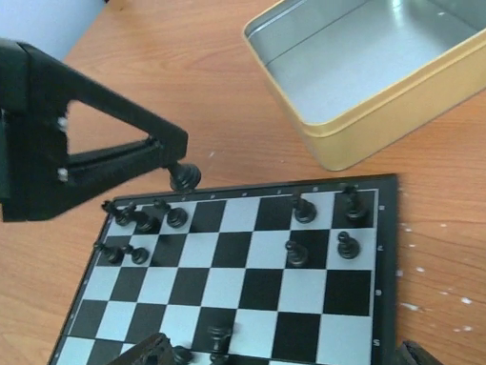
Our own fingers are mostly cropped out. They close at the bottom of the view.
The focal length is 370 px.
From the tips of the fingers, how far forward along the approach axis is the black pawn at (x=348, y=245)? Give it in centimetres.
14.7

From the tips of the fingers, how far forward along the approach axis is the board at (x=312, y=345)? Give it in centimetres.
10.8

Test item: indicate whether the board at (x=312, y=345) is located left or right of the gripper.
right

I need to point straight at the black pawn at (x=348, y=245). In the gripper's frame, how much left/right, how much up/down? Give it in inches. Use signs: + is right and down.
(1.6, 2.1)

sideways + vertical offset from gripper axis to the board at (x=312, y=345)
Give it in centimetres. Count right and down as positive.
(1.7, 10.6)

